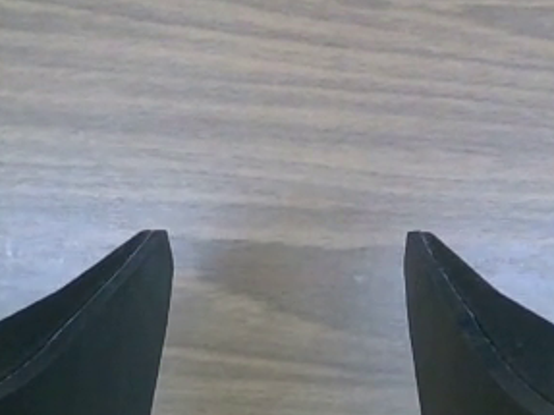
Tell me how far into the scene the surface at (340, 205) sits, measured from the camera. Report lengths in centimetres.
25 cm or so.
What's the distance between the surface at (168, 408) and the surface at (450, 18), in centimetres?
About 16 cm, straight-line.
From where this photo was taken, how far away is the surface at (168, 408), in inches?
That's 9 in.
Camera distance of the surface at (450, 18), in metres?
About 0.25 m.
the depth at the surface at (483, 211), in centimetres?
Estimated at 25 cm.
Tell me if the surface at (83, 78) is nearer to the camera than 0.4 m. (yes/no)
Yes
